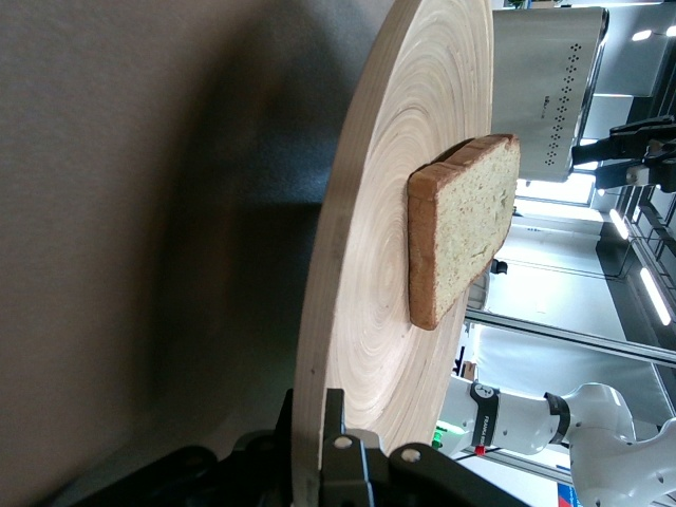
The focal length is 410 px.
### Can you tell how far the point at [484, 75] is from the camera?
260 millimetres

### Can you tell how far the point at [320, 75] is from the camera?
179 millimetres

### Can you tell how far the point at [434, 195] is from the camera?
218 millimetres

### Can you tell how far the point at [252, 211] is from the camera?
146 millimetres

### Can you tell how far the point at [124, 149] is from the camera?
93 millimetres

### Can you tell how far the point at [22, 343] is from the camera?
79 millimetres

